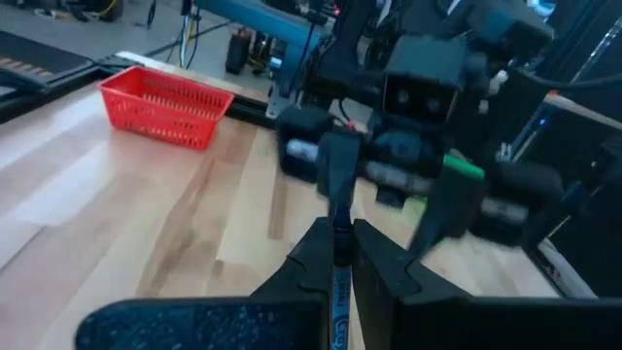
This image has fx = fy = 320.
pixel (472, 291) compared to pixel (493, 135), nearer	pixel (472, 291)
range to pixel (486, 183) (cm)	18.1
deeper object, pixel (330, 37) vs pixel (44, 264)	pixel (330, 37)
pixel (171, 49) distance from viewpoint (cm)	327.2
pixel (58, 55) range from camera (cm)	235.4
